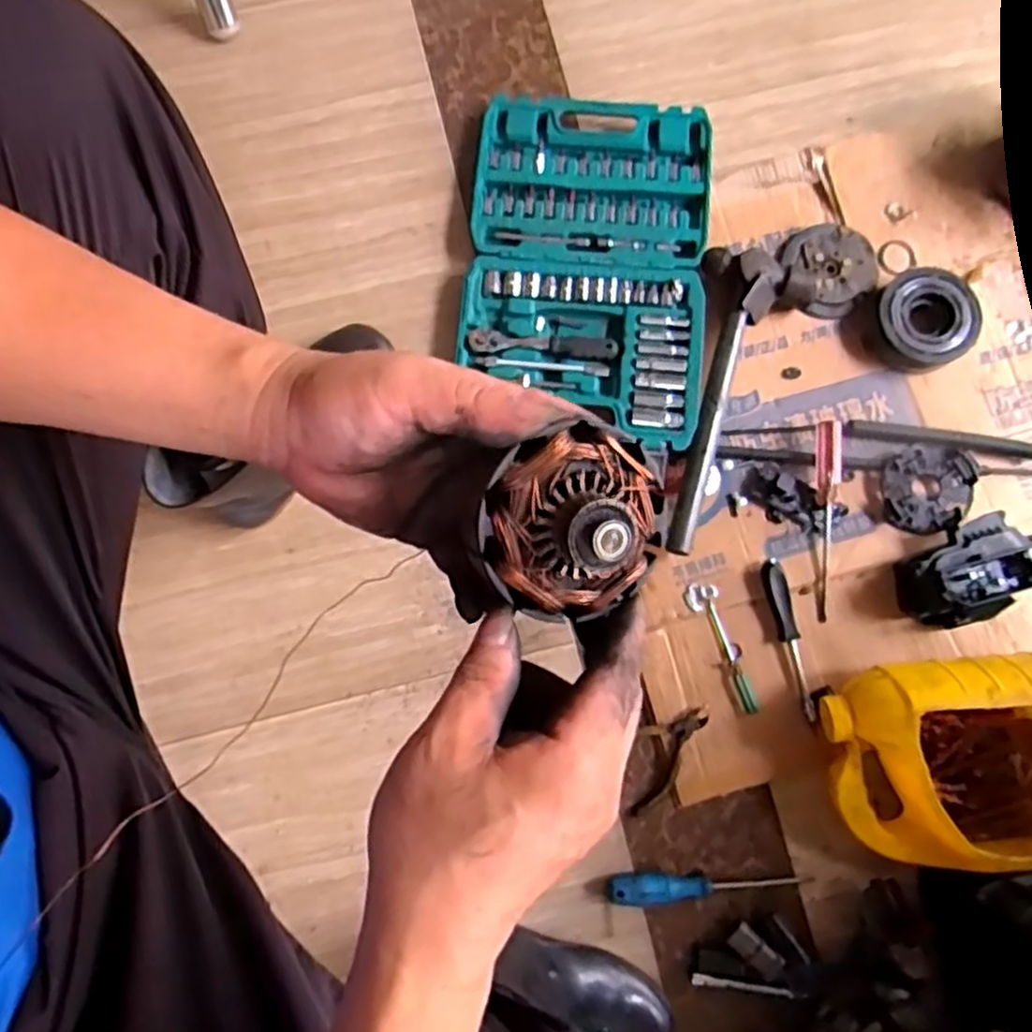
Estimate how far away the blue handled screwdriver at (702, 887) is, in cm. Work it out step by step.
Edge pixels: (605, 882), (808, 881)
Actual size across the view ≈ 19.0 cm
Size in pixels = √((808 − 605)² + (882 − 881)²) = 203 px
Focal length ≈ 740 px
Distance from the camera = focal length × actual size ÷ size in pixels = 740 × 19.0 ÷ 203 = 69.3 cm
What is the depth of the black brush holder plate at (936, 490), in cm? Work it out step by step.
Edge pixels: (880, 478), (979, 478)
Actual size across the view ≈ 9.9 cm
Size in pixels = 979 − 880 = 99 px
Distance from the camera = focal length × actual size ÷ size in pixels = 740 × 9.9 ÷ 99 = 74.0 cm
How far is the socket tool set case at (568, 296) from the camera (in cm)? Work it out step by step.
Edge pixels: (651, 104), (651, 449)
Actual size across the view ≈ 37.1 cm
Size in pixels = 449 − 104 = 345 px
Distance from the camera = focal length × actual size ÷ size in pixels = 740 × 37.1 ÷ 345 = 79.6 cm
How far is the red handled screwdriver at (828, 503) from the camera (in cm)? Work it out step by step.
Edge pixels: (827, 420), (826, 621)
Actual size across the view ≈ 19.9 cm
Size in pixels = √((827 − 826)² + (621 − 420)²) = 201 px
Distance from the camera = focal length × actual size ÷ size in pixels = 740 × 19.9 ÷ 201 = 73.3 cm
